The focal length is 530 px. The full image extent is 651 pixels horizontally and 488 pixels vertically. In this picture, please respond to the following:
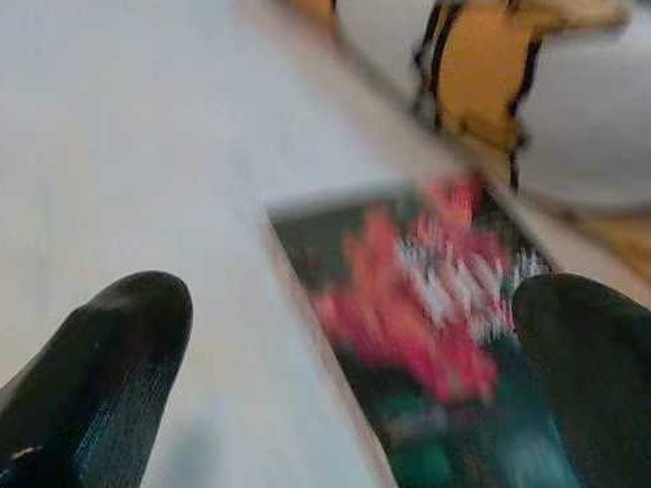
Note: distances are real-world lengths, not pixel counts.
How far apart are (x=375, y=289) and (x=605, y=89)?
0.160 meters

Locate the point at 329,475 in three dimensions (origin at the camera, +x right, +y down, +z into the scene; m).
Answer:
(0.001, 0.082, 0.188)

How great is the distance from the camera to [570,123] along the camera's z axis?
11.46 inches

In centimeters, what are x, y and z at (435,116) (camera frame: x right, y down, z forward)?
(7.0, -8.2, 34.7)

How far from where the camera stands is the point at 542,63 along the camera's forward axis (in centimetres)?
28.6

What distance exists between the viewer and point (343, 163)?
0.301 meters

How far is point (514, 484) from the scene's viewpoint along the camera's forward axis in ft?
0.665

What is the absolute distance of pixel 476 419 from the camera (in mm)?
215

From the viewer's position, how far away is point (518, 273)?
27.1 centimetres

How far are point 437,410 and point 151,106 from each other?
0.683 ft

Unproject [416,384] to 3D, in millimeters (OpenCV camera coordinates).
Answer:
(37, 57, 217)

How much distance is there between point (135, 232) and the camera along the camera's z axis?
226 millimetres

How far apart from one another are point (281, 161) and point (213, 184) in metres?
0.044

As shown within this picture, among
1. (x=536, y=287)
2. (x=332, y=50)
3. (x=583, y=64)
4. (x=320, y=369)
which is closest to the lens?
(x=536, y=287)

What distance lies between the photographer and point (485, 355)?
0.771ft

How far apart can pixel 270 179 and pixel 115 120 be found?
8.3cm

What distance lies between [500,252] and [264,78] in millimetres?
179

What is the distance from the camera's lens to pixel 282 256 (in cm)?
24.0

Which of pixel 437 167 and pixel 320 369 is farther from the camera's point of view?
pixel 437 167

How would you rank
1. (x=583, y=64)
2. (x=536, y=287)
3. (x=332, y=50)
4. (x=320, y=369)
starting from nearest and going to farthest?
1. (x=536, y=287)
2. (x=320, y=369)
3. (x=583, y=64)
4. (x=332, y=50)

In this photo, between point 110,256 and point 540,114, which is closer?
point 110,256

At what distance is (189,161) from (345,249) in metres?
0.090

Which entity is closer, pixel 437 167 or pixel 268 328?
pixel 268 328
